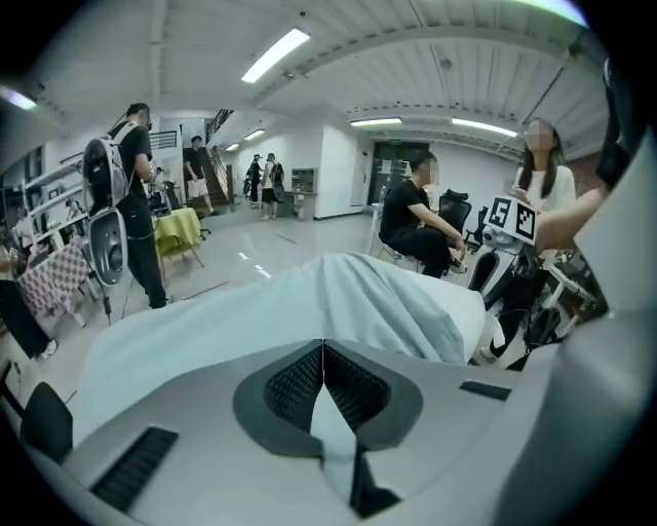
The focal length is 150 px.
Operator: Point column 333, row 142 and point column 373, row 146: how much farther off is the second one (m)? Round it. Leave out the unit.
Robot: 1.2
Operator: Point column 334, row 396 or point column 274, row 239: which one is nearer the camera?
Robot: point column 334, row 396
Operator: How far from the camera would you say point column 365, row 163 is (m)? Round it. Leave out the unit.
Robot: 4.5
